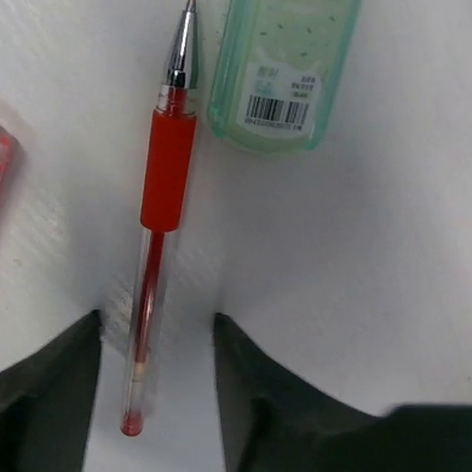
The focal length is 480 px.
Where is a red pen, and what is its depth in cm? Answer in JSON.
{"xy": [172, 132], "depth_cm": 11.0}
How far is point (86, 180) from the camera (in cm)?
12.3
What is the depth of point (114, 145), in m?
0.118
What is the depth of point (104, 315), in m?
0.146
